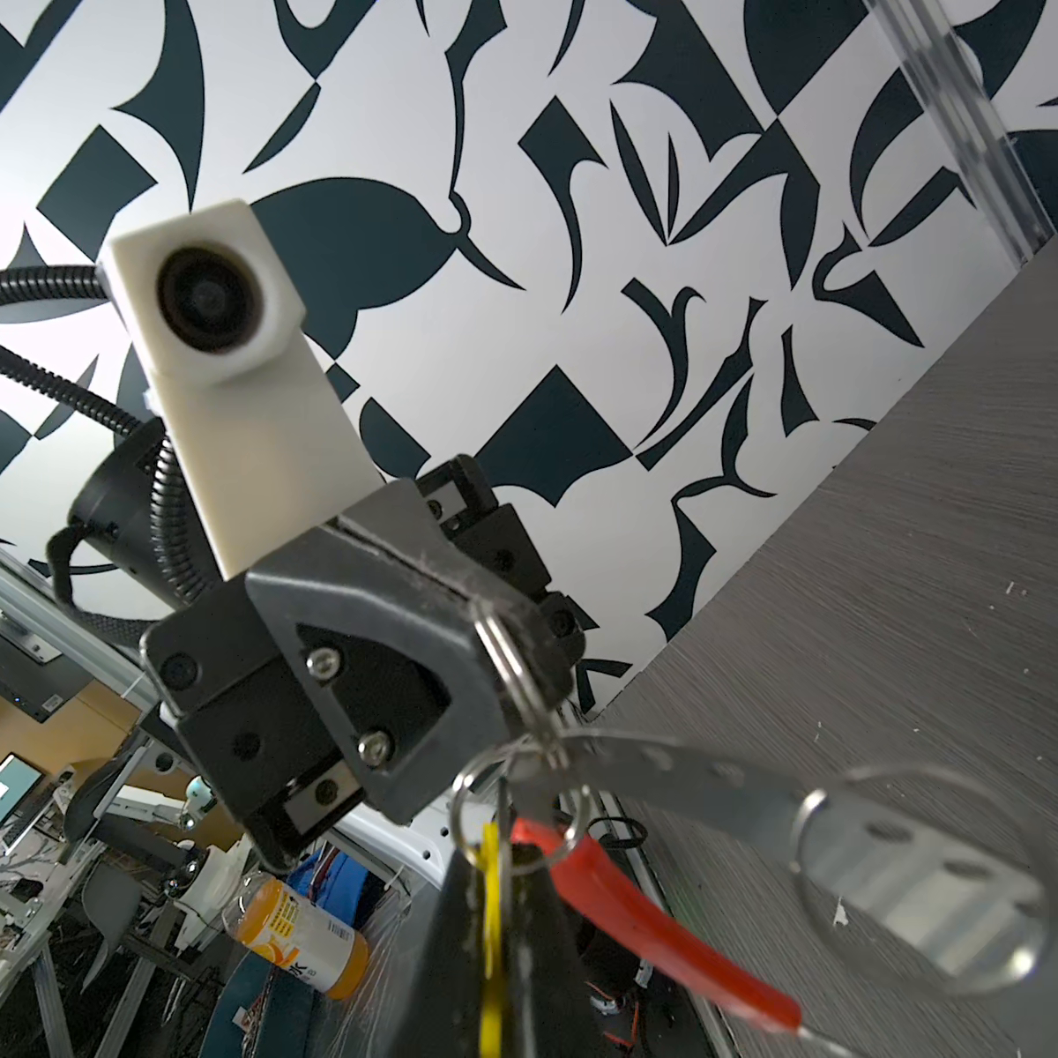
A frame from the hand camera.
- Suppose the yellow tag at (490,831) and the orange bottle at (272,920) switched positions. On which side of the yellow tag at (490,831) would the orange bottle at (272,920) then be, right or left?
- Right.
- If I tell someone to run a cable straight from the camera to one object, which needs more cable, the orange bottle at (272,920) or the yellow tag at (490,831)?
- The orange bottle.
